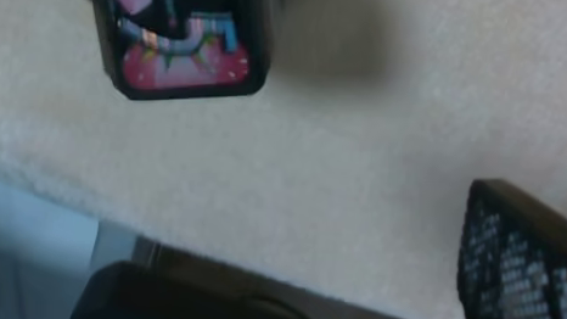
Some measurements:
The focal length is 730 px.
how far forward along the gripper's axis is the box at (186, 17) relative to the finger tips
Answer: Around 7.8 centimeters.
